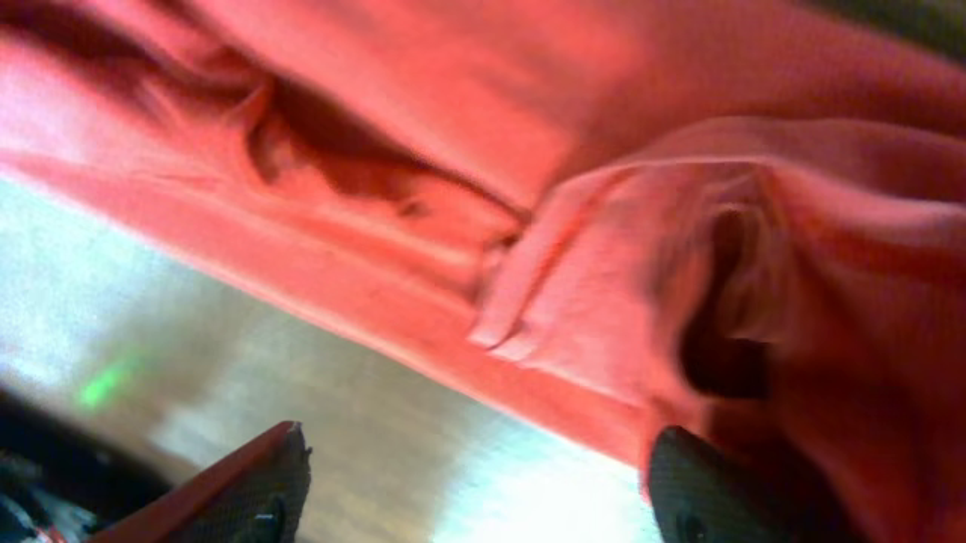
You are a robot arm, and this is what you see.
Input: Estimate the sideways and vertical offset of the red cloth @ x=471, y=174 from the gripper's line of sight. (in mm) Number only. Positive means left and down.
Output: (2, -41)
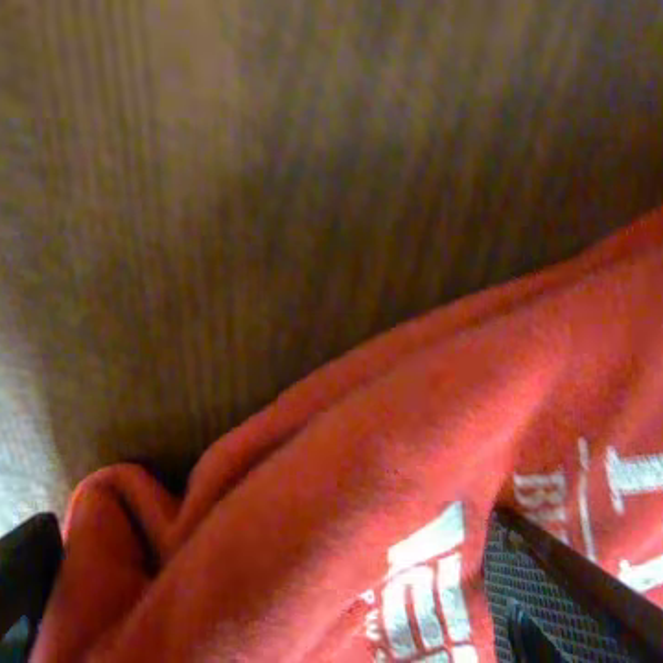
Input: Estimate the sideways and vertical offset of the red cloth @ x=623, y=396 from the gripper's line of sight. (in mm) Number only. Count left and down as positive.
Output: (-56, -21)
